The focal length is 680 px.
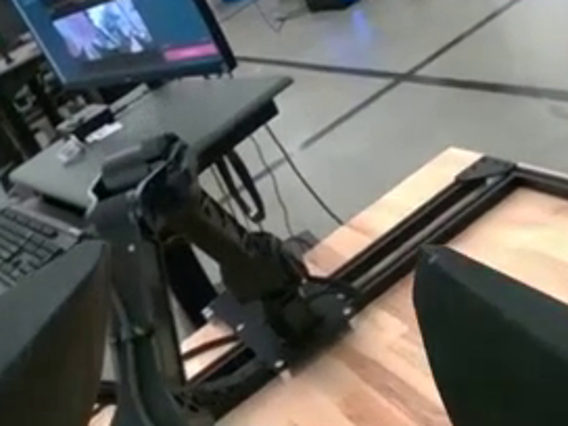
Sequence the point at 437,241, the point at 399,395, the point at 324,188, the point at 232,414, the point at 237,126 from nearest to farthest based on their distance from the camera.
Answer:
1. the point at 399,395
2. the point at 232,414
3. the point at 437,241
4. the point at 237,126
5. the point at 324,188

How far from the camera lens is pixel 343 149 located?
138.62 inches

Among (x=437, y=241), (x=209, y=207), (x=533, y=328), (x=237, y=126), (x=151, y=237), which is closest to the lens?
(x=533, y=328)

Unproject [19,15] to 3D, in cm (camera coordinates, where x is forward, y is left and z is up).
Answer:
(153.2, 63.4, 47.3)

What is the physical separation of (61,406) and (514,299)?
57 millimetres

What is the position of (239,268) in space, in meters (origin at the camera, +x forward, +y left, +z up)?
(0.769, 0.053, -0.061)

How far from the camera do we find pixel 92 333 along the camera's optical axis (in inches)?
3.61

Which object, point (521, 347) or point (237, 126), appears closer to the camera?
point (521, 347)

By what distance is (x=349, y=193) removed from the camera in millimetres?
3131

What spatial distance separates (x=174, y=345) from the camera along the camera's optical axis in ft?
1.636

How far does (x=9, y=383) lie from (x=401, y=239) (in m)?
0.928

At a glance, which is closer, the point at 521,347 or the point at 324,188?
the point at 521,347

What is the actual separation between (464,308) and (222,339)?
884mm

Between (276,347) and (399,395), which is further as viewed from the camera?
(276,347)

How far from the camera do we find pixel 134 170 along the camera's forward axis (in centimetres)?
57.9

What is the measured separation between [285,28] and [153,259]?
570.9cm

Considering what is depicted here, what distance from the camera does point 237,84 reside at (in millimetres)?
1521

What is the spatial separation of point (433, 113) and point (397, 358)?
276.8 cm

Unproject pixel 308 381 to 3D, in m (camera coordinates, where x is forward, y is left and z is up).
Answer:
(0.834, -0.025, -0.198)

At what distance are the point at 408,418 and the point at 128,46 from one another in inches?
34.04

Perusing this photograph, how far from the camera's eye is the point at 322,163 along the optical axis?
3.487 metres

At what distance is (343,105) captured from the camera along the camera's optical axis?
398.6 cm

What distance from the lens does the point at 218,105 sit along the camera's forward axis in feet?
4.778
